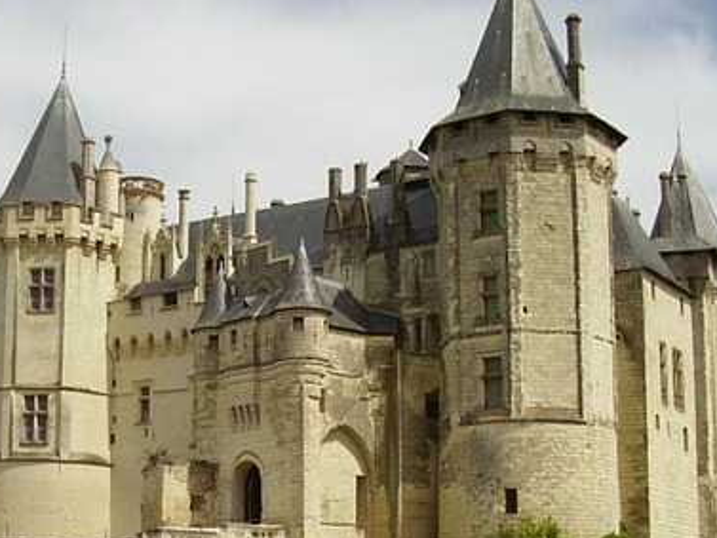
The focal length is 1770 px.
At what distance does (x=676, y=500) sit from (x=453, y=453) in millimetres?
7613

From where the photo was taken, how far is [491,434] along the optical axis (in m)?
46.5

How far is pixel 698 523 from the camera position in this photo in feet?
175

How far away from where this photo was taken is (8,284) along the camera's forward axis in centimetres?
5566

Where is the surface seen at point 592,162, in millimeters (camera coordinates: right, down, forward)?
(6291, -2867, 48015)

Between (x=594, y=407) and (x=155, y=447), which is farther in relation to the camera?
(x=155, y=447)

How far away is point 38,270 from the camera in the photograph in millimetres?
55732

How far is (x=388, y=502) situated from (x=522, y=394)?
5.27 m

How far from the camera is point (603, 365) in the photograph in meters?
47.7

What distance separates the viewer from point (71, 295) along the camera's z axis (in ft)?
183

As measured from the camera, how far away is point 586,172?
4782 centimetres

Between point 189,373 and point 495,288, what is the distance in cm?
1236

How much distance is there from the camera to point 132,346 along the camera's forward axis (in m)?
56.9

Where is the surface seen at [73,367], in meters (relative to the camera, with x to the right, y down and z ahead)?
(-8.99, 3.12, 55.58)

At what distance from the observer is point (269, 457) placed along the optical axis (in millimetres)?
48027

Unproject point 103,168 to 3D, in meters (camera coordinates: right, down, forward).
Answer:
(-8.34, -3.30, 57.75)

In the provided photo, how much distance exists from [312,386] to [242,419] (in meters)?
2.63

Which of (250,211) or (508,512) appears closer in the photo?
(508,512)

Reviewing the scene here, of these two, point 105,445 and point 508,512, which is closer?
point 508,512

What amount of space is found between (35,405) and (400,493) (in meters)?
12.9

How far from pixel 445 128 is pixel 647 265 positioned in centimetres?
745
